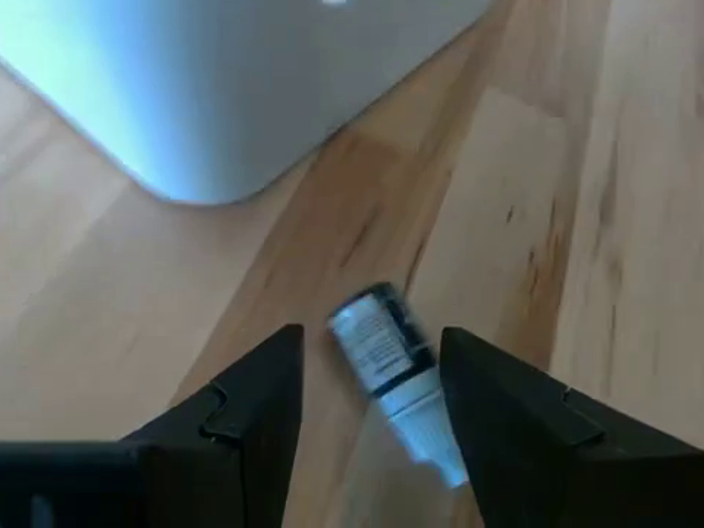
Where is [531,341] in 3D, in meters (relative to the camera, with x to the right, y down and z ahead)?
(0.053, 0.023, 0.143)

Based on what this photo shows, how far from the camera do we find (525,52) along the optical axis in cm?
21.1

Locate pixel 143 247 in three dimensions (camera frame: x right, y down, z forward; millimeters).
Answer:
(-59, -5, 132)

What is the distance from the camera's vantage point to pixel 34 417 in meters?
0.107

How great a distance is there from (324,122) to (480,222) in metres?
0.061

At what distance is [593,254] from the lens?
0.163 meters

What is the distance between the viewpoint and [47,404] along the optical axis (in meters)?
0.109

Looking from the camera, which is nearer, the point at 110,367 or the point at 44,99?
the point at 110,367

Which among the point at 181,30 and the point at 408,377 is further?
the point at 408,377

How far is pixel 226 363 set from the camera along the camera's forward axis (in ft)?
0.400

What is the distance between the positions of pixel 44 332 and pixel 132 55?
0.237 feet

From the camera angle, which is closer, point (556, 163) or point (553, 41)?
point (556, 163)

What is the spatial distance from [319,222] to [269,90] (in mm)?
45

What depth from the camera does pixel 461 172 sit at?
6.64 inches

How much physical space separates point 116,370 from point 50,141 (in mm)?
76

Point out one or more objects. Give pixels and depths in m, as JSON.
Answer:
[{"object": "little bottle", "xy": [382, 365], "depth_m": 0.112}]

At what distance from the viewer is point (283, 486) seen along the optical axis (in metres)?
0.084

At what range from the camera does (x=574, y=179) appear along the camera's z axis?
17.8cm
